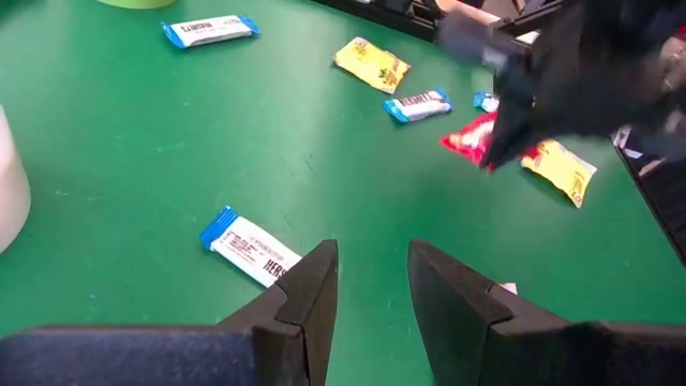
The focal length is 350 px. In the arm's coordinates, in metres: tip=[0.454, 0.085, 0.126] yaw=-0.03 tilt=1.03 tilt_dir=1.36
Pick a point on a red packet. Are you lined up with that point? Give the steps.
Red packet: pixel (467, 143)
Going straight down, the gripper lands at: (300, 354)
Gap right in the image ≈ 0.155 m
Gap up in the image ≈ 0.209 m
Image right, in the arm's axes = (cos(yaw), sin(yaw)) = (cos(-0.03), sin(-0.03)) = (1.000, -0.030)
Image up, in the arm's axes = (-sin(yaw), cos(yaw)) = (0.030, 1.000)
Move = gap right * image right + gap up * image up = 0.155 * (1.000, -0.030) + 0.209 * (0.030, 1.000) = (0.161, 0.204) m
Target = tip + move = (0.454, 0.085) + (0.161, 0.204) = (0.615, 0.289) m
Length of the move = sqrt(0.161^2 + 0.204^2) = 0.260 m
Lined up (within 0.02 m)? 0.260 >= 0.02, so no
